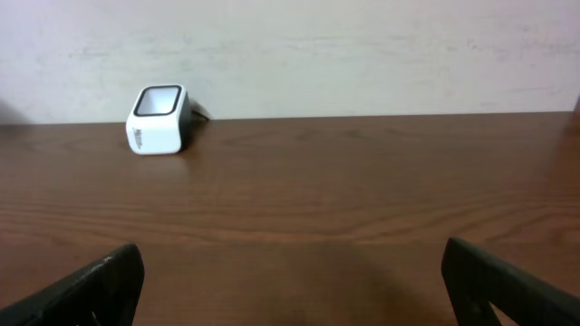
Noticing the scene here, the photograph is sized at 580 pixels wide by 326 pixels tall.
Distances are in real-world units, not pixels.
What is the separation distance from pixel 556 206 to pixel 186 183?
47.2 centimetres

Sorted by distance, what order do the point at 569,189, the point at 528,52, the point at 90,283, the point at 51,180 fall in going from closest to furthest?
the point at 90,283 < the point at 569,189 < the point at 51,180 < the point at 528,52

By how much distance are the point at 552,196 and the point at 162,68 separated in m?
0.641

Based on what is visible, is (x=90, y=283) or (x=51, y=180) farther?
(x=51, y=180)

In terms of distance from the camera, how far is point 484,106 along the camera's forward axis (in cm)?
57.1

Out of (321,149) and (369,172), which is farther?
(321,149)

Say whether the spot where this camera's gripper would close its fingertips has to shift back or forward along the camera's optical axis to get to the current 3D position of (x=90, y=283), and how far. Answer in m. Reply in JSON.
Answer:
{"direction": "back", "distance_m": 0.023}

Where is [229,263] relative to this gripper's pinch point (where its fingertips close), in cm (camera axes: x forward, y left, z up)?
(20.2, 5.8, -6.9)

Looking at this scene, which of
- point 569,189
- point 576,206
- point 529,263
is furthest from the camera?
point 569,189

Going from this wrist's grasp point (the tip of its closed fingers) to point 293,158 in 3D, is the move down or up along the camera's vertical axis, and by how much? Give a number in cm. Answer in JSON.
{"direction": "up", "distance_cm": 3.9}

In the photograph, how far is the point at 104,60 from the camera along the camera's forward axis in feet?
1.829

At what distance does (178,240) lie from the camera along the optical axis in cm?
32.8

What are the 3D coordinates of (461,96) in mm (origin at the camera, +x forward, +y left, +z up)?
(563, -336, 126)

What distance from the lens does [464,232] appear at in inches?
12.50

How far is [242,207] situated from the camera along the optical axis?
0.371 meters

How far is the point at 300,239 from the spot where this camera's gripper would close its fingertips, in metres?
0.232

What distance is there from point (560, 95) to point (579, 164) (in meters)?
0.214

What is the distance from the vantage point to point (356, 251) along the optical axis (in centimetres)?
30.3

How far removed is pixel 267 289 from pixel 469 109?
534 millimetres

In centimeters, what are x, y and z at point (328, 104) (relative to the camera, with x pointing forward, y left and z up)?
(58.3, -8.2, 11.3)

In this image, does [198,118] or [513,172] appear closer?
[513,172]

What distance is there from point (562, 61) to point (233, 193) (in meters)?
0.620

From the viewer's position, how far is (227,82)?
1.869ft

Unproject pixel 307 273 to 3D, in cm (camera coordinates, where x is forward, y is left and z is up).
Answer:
(28.3, -2.0, -10.8)

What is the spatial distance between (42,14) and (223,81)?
13.24 inches

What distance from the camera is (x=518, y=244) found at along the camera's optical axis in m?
0.299

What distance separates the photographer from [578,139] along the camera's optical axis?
47.6cm
